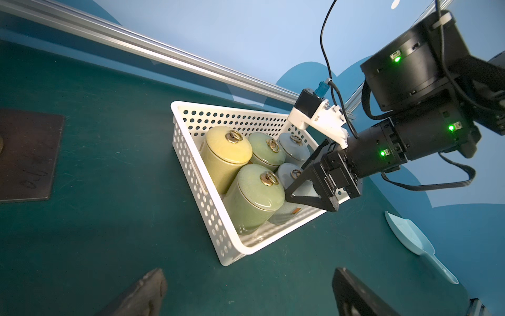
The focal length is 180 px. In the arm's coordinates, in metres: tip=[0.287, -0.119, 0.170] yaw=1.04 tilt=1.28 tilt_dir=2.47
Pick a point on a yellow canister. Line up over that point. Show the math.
Yellow canister: pixel (226, 153)
Where the gripper would land: (187, 315)
Error right in the picture ~ -0.002 m
Error up in the picture ~ 0.166 m
Picture right, in the arm's axes = (cos(yaw), sin(yaw)) = (cos(1.04), sin(1.04)) = (0.506, 0.862)
Picture up, in the arm's axes = (-sin(yaw), cos(yaw)) = (-0.862, 0.506)
Move = error right * picture right + error up * picture up = -0.002 * (0.506, 0.862) + 0.166 * (-0.862, 0.506) = (-0.144, 0.082) m
Target = tip + move = (0.287, -0.119) + (-0.144, 0.082) = (0.143, -0.037) m
Distance to move = sqrt((-0.144)**2 + 0.082**2) = 0.166 m
Lined up before moving (within 0.02 m)? 0.166 >= 0.02, so no
